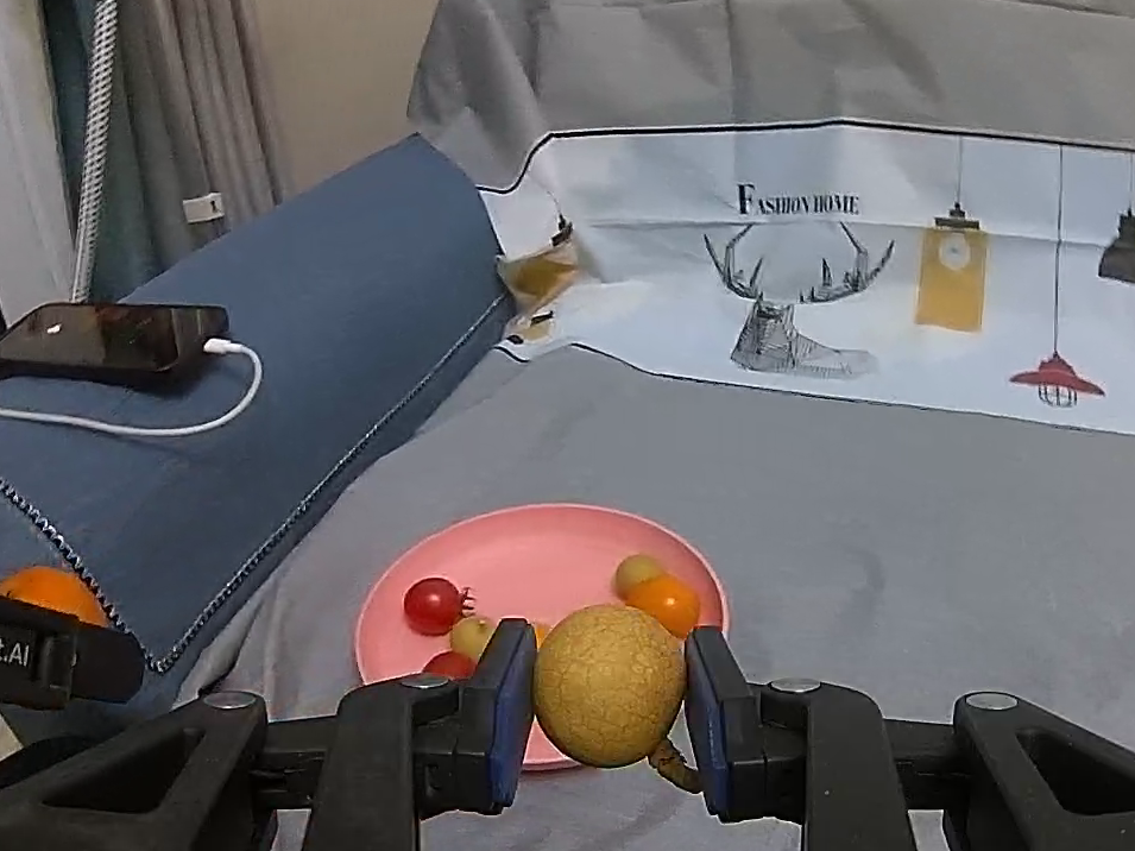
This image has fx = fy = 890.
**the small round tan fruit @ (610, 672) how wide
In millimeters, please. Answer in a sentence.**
To fit around the small round tan fruit @ (610, 672), the fingers should spread 22 mm.

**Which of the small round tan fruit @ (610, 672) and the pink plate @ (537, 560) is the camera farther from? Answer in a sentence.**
Of the small round tan fruit @ (610, 672) and the pink plate @ (537, 560), the more remote from the camera is the pink plate.

